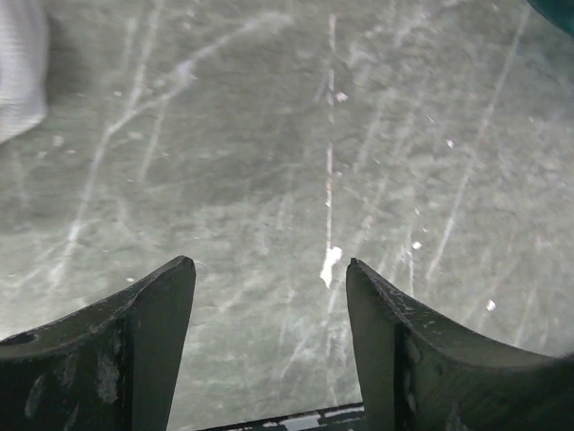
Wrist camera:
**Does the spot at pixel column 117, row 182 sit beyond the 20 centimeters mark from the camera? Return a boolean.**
True

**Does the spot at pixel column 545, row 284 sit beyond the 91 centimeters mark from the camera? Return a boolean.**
False

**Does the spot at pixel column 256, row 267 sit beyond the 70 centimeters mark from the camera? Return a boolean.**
False

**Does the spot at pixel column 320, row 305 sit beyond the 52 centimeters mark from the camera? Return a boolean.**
False

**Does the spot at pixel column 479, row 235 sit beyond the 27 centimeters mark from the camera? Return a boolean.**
True

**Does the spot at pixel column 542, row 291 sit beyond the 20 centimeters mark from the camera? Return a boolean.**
True

